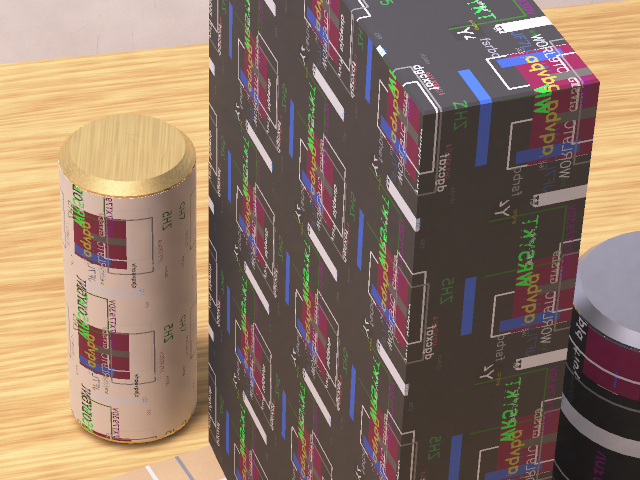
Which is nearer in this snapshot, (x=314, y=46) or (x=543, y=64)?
(x=543, y=64)

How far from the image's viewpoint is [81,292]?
36.46 inches

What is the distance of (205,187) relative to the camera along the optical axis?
1114mm

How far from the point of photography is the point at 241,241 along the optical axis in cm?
86.0

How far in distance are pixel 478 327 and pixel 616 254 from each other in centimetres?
20.0

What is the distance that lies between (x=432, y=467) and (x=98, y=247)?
0.216 meters

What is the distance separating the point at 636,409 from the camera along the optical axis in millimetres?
878

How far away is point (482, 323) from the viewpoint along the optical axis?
0.710 metres

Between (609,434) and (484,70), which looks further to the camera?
(609,434)

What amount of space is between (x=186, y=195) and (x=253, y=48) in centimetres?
12.1

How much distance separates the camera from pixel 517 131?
669 mm

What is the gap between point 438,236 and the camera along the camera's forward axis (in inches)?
26.88

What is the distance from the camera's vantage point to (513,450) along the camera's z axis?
2.457 feet

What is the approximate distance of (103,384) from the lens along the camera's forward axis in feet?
3.113

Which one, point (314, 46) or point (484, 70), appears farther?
point (314, 46)

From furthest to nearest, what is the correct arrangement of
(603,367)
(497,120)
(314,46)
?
(603,367)
(314,46)
(497,120)

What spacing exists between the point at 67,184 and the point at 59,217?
19.4 cm

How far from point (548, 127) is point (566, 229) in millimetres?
40

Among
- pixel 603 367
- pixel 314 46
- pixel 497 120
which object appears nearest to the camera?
pixel 497 120

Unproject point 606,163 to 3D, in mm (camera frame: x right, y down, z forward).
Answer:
(138, -37, 1139)

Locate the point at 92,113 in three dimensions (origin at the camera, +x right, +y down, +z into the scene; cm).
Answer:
(-11.2, -6.2, 116.0)

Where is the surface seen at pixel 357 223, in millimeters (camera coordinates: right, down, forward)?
(12, -5, 728)

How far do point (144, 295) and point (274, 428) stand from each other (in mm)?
88
